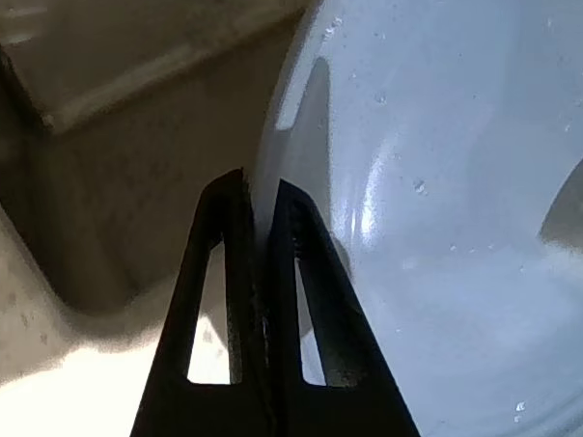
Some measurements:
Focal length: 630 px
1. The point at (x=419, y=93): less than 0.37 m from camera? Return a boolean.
true
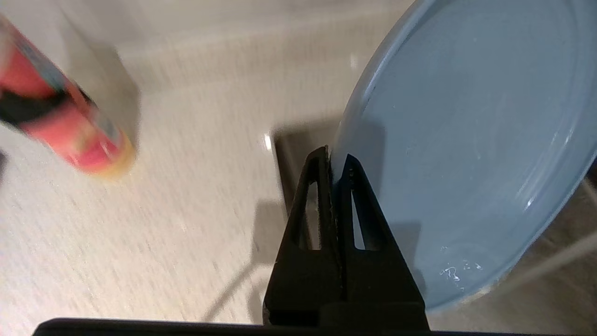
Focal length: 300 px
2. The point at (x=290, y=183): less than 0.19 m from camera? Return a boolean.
false
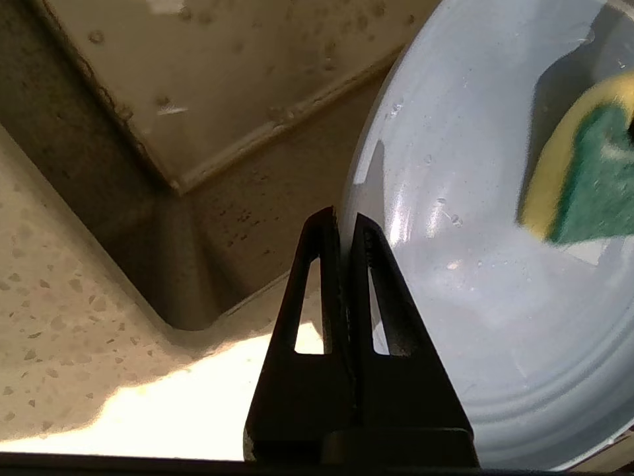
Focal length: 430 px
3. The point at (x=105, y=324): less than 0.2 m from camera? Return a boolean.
true
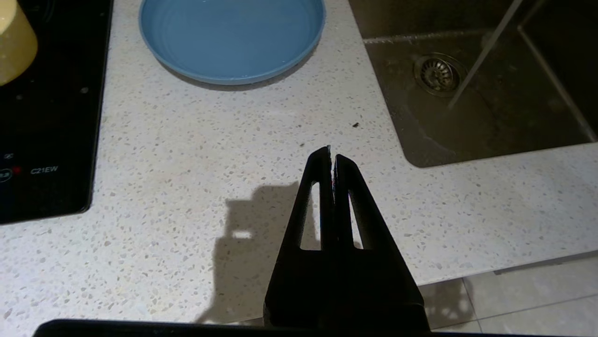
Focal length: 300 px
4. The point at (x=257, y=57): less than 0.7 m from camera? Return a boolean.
true
